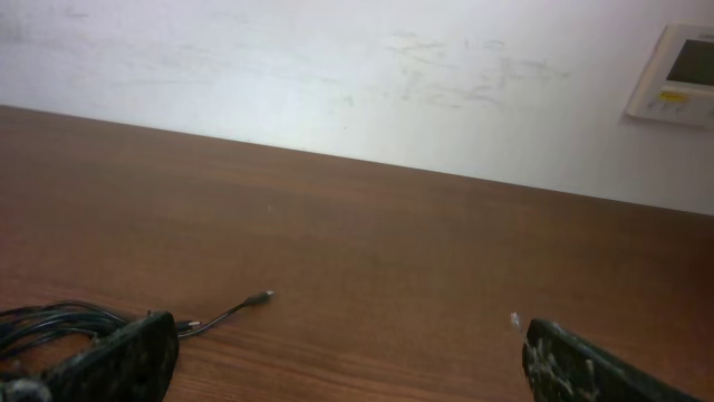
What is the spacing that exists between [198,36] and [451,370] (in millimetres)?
584

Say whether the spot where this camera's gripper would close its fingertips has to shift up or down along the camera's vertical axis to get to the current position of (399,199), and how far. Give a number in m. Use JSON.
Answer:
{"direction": "up", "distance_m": 0.035}

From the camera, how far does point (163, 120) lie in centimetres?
64.6

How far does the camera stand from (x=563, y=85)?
539 mm

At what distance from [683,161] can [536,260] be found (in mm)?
361

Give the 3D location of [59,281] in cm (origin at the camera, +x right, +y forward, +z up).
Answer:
(-26.1, 31.8, -7.3)

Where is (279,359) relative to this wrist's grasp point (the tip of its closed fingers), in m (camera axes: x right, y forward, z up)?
(-0.057, 0.182, -0.087)

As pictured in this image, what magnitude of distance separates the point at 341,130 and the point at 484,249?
1.011 ft

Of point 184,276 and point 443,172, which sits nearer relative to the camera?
point 184,276

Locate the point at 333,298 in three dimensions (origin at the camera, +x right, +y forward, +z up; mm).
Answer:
(-19, 339, -92)

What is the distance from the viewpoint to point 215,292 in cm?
32.9

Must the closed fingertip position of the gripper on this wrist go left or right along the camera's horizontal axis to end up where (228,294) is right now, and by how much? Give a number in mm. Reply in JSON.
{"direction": "left", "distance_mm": 114}

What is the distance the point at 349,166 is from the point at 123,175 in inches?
12.98

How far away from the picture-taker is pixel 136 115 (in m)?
0.648

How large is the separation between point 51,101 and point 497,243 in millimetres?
794

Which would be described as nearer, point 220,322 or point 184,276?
point 220,322

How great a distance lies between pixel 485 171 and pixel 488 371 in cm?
39.6

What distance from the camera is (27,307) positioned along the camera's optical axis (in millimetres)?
288

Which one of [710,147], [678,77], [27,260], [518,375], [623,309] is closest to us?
[518,375]

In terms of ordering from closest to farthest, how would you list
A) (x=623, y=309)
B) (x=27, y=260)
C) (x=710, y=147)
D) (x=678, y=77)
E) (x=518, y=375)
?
(x=518, y=375) < (x=27, y=260) < (x=623, y=309) < (x=678, y=77) < (x=710, y=147)

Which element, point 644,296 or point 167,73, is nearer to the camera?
point 644,296

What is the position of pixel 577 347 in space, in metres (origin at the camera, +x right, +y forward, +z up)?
(0.046, 0.074, -0.031)

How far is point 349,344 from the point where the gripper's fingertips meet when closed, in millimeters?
218

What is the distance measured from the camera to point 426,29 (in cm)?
52.7

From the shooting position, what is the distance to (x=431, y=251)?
1.378ft

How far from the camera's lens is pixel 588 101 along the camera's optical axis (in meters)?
0.545

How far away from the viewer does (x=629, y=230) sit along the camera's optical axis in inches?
20.45
